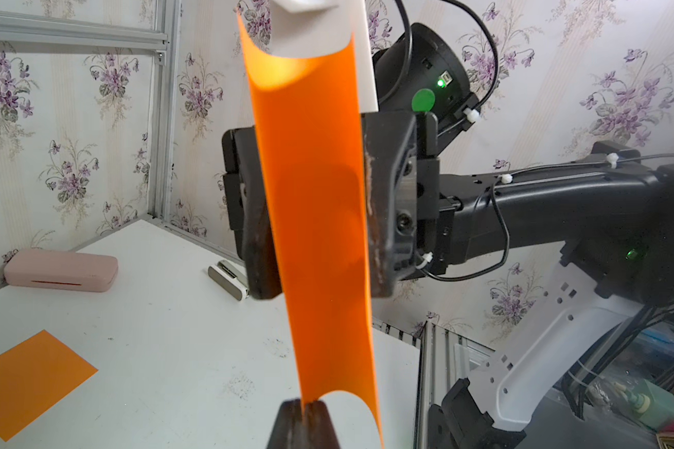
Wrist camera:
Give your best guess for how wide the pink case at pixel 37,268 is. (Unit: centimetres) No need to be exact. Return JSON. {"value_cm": 7}
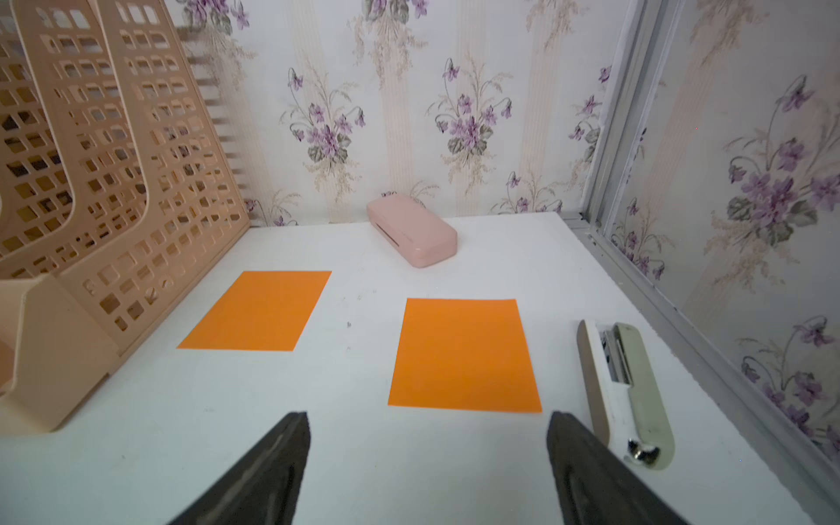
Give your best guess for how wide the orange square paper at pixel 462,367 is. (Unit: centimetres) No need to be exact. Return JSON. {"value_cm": 12}
